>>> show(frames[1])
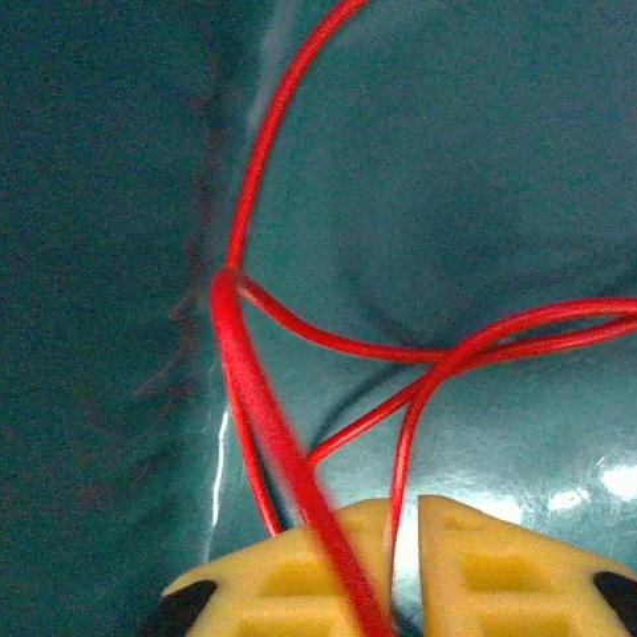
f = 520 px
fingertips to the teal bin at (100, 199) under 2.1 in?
no

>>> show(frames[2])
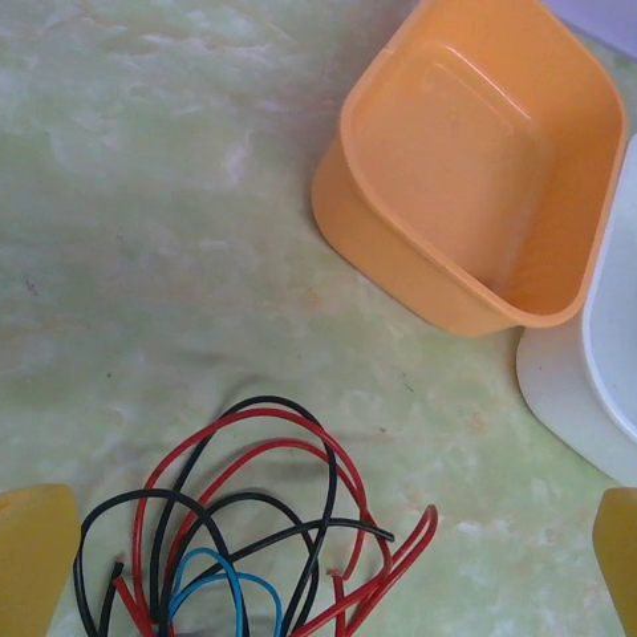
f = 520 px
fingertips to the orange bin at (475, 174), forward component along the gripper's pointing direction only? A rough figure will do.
about 12 in

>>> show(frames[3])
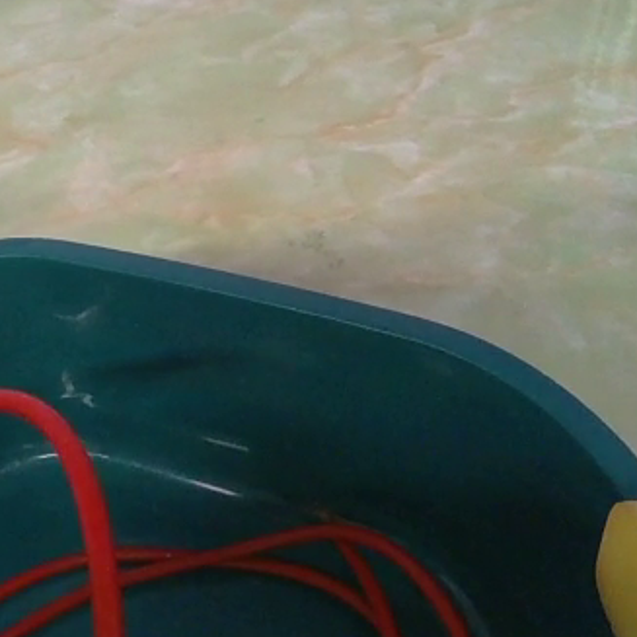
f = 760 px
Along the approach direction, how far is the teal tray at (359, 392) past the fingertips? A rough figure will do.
about 2 in

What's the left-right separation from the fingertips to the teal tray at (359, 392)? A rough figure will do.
right: 1 in

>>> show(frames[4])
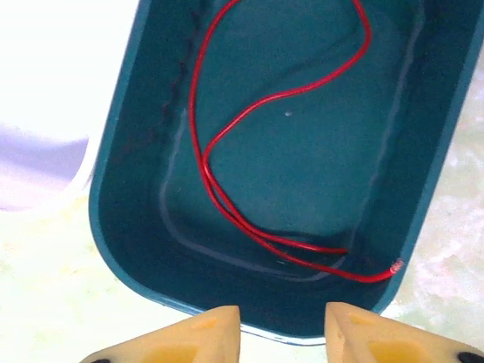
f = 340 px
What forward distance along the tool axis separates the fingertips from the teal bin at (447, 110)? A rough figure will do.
about 4 in

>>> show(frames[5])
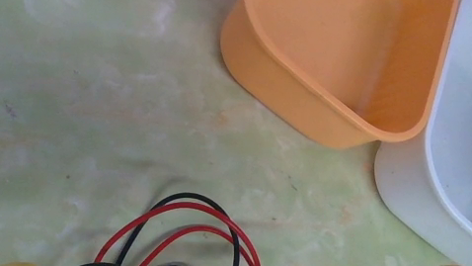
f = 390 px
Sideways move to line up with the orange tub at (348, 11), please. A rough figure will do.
right: 4 in

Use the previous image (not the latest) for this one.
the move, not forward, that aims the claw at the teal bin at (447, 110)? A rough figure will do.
right: 3 in and up: 2 in

